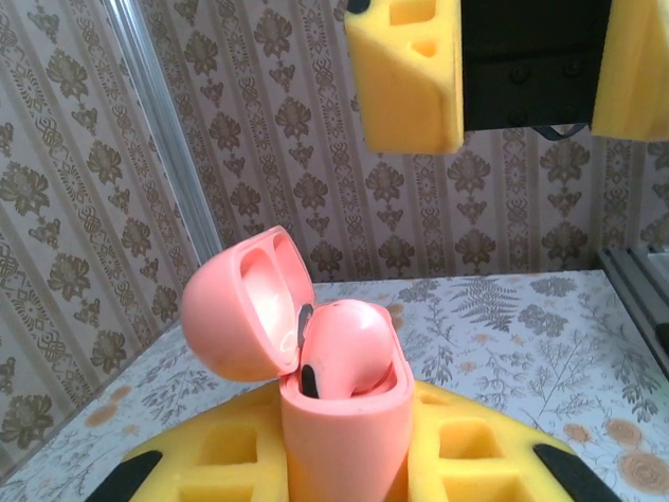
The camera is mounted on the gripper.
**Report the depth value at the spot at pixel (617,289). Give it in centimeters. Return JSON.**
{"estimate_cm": 55.9}

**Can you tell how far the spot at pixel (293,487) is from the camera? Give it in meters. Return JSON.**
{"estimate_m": 0.064}

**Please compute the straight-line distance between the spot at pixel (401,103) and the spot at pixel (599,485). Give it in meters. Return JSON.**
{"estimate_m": 0.073}

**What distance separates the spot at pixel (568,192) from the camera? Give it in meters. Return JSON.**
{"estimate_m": 0.632}

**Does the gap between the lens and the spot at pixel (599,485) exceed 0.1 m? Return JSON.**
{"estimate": false}

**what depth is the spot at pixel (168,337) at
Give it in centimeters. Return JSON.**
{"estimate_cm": 70.5}

